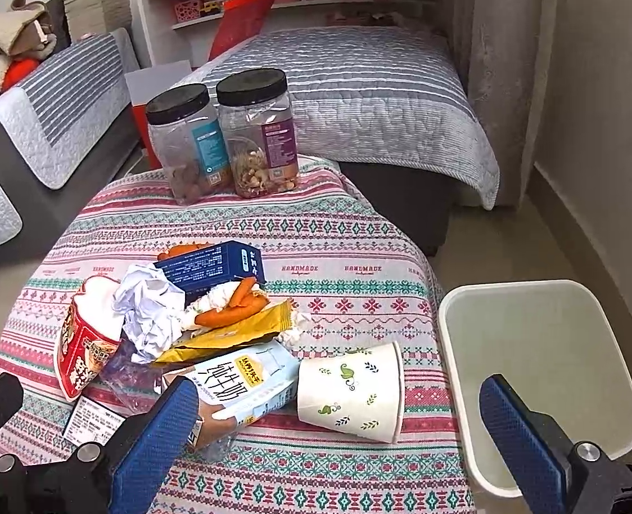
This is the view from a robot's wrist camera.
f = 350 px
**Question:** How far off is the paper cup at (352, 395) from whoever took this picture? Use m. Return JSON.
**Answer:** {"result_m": 0.241}

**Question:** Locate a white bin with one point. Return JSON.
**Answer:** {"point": [544, 366]}

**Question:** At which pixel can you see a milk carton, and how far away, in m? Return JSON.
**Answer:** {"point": [239, 384], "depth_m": 0.249}

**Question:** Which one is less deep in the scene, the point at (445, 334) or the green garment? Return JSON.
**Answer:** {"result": null}

